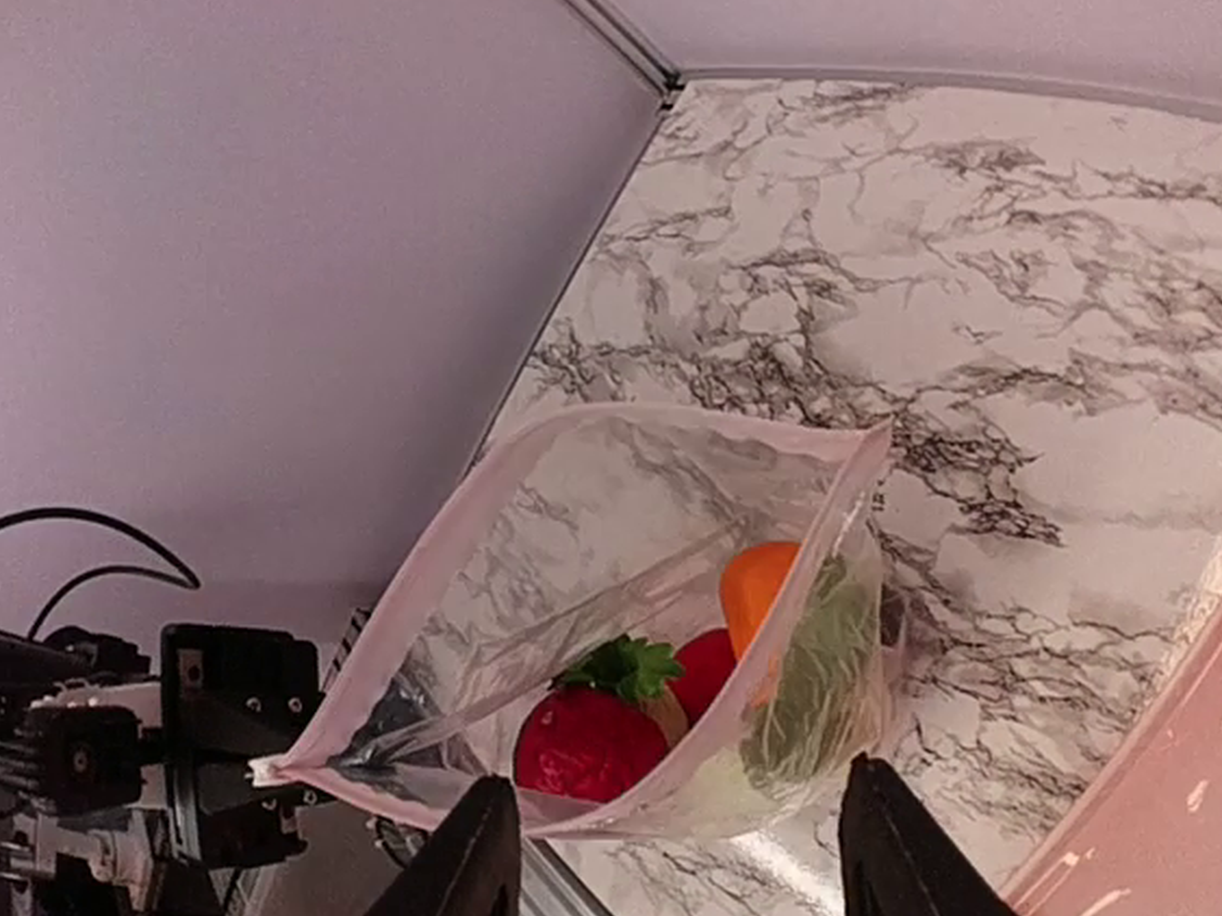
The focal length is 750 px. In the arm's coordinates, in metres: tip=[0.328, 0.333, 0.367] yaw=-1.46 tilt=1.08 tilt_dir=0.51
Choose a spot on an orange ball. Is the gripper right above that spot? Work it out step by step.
Orange ball: pixel (758, 574)
Where the gripper would land: (1046, 768)
Gap right in the picture ≈ -0.083 m
Gap up in the picture ≈ 0.095 m
Picture right, in the arm's axes = (cos(yaw), sin(yaw)) = (cos(-1.46), sin(-1.46)) = (0.111, -0.994)
Picture up, in the arm's axes = (-sin(yaw), cos(yaw)) = (0.994, 0.111)
Move = gap right × picture right + gap up × picture up = -0.083 × (0.111, -0.994) + 0.095 × (0.994, 0.111) = (0.085, 0.093) m
New position = tip + move = (0.328, 0.333) + (0.085, 0.093) = (0.413, 0.426) m
Distance to move = √(0.085² + 0.093²) = 0.126 m
Lined up (within 0.02 m)? 0.126 ≥ 0.02, so no
